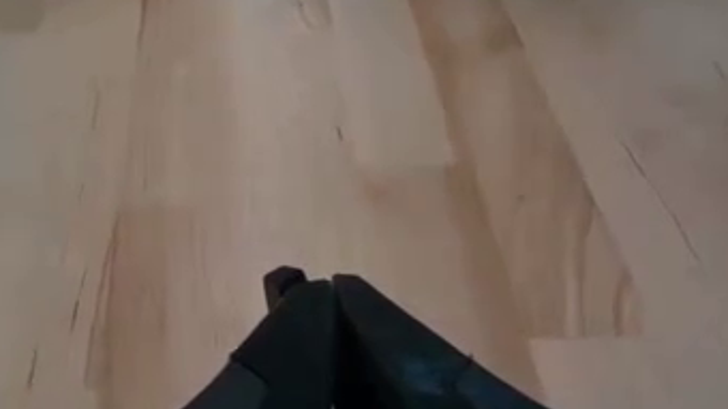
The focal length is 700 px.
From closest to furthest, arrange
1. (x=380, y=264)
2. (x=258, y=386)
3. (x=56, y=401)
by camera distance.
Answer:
(x=258, y=386)
(x=56, y=401)
(x=380, y=264)

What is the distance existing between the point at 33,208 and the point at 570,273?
19.7 centimetres

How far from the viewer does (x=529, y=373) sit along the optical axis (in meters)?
0.231

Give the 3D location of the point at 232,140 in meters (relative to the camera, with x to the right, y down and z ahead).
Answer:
(-0.054, -0.026, 0.279)

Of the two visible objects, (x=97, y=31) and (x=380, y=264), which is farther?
(x=97, y=31)

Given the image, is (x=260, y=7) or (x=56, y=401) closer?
(x=56, y=401)

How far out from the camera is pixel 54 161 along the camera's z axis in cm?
25.7

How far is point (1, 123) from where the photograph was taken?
265 millimetres

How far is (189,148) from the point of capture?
0.894 feet

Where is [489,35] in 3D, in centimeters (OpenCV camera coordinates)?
(6.1, -8.4, 35.4)

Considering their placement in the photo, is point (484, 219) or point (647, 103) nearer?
point (484, 219)

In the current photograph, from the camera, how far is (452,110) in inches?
12.27

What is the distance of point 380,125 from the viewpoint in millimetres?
298

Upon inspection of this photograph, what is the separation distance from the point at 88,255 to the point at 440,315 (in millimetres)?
123

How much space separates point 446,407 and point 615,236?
227 millimetres

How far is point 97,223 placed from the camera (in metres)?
0.242

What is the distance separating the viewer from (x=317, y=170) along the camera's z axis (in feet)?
0.904

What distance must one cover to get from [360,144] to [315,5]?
0.329ft

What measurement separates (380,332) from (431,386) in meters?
0.015

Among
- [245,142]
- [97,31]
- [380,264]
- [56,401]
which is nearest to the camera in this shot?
[56,401]

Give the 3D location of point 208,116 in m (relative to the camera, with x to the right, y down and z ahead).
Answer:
(-0.066, -0.037, 0.286)

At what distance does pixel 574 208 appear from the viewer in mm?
284

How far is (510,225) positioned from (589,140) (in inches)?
2.65
